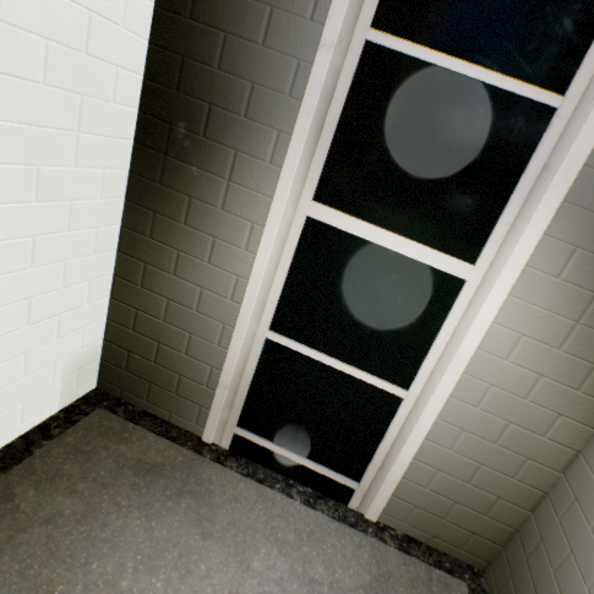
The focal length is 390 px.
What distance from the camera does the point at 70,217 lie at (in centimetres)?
213

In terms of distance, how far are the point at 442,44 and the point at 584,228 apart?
113 centimetres

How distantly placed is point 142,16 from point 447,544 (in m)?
3.54

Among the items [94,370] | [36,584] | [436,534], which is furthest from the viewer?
[94,370]

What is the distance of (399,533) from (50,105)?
10.1 ft

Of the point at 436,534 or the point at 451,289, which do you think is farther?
the point at 436,534

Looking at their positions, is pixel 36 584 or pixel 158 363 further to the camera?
pixel 158 363

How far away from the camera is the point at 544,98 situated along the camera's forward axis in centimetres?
185

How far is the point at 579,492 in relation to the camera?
1930 mm

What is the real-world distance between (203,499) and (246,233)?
162 cm

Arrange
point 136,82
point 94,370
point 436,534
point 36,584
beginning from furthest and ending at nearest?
1. point 94,370
2. point 436,534
3. point 136,82
4. point 36,584

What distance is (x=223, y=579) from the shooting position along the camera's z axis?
1967 mm

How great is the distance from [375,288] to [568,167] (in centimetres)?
112

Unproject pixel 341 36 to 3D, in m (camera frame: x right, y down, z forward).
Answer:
(0.22, -1.23, 1.91)

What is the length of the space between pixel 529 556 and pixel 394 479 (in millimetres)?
837

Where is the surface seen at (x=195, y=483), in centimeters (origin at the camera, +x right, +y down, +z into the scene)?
(-63, 117, 244)

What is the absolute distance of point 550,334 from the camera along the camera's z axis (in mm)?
1960

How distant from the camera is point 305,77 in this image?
6.52 feet

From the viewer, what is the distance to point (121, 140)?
2256 millimetres

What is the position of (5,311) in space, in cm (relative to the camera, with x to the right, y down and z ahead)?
(-140, 8, 198)

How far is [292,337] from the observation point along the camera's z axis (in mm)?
2602

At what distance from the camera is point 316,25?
1.91 meters

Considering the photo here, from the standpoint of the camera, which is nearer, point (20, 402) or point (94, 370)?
point (20, 402)
